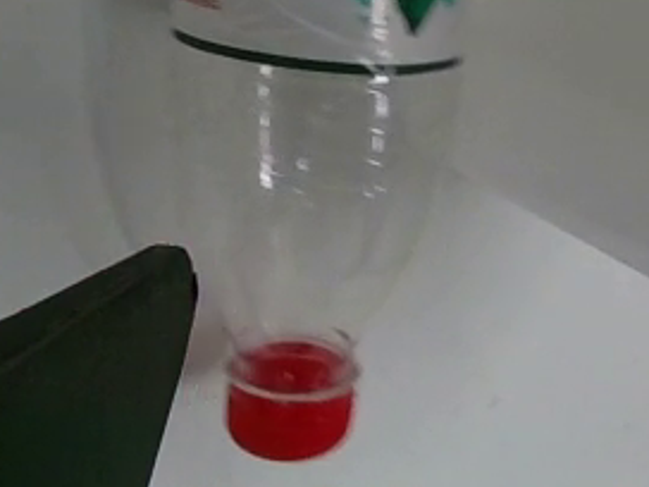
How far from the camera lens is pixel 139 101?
0.22 metres

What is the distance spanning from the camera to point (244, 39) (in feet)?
0.59

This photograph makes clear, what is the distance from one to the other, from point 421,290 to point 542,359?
0.10m

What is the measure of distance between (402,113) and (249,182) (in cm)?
3.4

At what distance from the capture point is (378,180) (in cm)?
19.8

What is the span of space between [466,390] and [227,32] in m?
0.21

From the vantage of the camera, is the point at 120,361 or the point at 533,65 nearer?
the point at 120,361

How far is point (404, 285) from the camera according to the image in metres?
0.31

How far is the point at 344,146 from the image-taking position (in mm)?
191

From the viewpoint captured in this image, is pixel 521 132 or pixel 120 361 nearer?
pixel 120 361

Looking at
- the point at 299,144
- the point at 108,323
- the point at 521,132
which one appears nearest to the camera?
the point at 108,323

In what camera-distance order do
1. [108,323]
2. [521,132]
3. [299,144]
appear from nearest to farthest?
1. [108,323]
2. [299,144]
3. [521,132]

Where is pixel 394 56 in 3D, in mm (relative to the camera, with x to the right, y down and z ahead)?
(14, -37, 181)

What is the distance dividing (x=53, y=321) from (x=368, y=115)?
8.8 cm

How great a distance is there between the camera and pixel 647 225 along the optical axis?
0.666ft

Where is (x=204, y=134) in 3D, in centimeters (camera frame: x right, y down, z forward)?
(-2.4, -2.2, 19.5)

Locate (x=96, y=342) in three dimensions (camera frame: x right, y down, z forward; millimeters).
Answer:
(-27, 12, 123)

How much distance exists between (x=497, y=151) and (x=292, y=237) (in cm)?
6.7

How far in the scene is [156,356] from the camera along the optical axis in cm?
14.3

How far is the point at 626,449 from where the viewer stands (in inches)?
19.04

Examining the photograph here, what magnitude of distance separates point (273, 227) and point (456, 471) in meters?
0.20

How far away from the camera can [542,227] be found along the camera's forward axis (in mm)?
354
